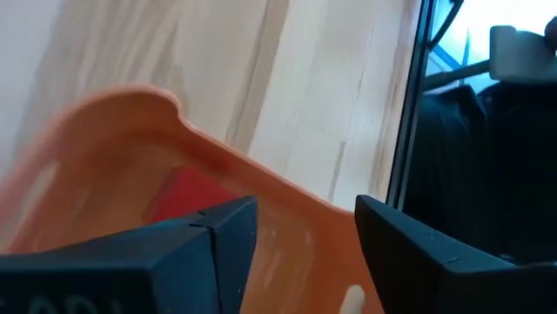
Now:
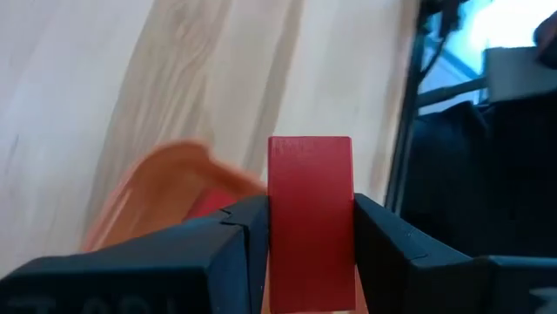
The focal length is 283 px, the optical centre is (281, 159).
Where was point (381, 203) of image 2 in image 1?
[384, 191]
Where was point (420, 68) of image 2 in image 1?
[428, 37]
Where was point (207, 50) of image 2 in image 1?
out of view
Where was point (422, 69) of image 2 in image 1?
[431, 38]
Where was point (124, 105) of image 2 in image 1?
[59, 46]
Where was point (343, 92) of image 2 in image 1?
[346, 58]
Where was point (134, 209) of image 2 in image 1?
[74, 192]
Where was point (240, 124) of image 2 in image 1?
[223, 86]
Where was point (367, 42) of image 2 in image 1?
[375, 2]
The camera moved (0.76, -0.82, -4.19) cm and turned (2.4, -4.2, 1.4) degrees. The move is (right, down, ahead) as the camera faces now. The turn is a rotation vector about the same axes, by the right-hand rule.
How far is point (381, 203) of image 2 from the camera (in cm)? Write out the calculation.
Same point in image 1: (384, 191)
Lens distortion: small
Without the rotation = (384, 191) rotated by (-2.4, 4.2, -1.4) degrees = (410, 201)
Disparity in x = 410 - 381 = 29 px
Pixels from centre = 410 - 281 = 129 px
Depth = (focal length * move right - pixels from centre * move ahead) / disparity = (283 * 0.76 - 129 * (-4.19)) / 29 = (215.08 - (-540.51)) / 29 = 755.59 / 29 = 26.1 cm
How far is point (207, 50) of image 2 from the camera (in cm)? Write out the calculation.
Same point in image 1: out of view, so can't triangulate
Estimated depth ~ 20.2 cm
